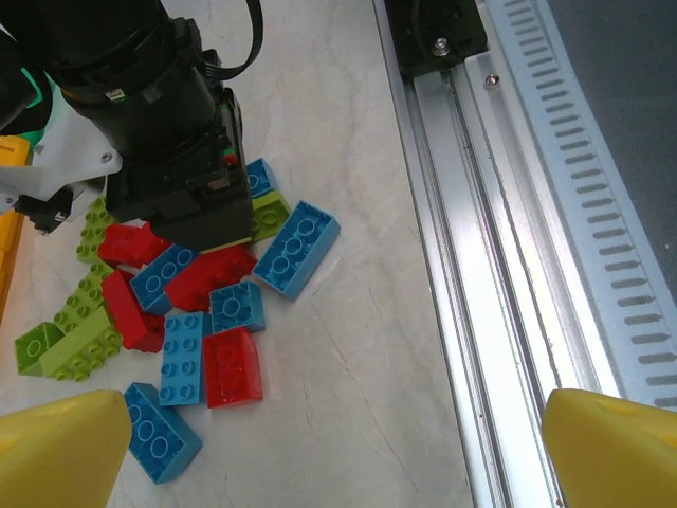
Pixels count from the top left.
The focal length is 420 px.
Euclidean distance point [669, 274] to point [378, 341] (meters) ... 0.17
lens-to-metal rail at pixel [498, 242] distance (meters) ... 0.27
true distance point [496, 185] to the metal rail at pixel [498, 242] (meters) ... 0.04
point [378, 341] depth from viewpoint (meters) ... 0.27
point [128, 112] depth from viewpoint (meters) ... 0.18
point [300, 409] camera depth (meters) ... 0.27
